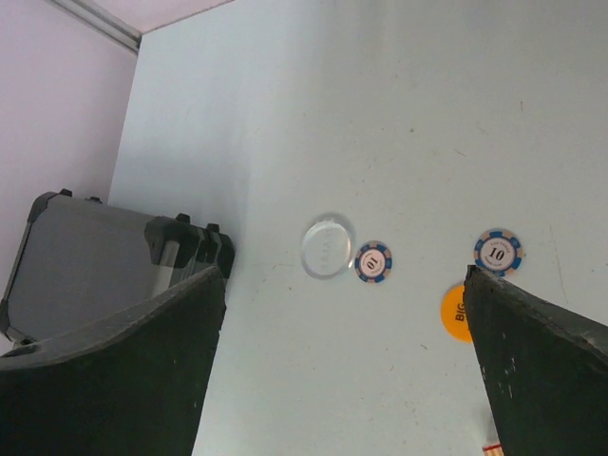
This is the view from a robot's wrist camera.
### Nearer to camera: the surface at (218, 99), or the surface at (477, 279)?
surface at (477, 279)

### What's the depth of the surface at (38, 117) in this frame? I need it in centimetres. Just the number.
68.3

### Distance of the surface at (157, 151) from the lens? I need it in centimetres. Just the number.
65.5

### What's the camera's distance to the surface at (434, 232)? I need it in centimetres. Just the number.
37.5

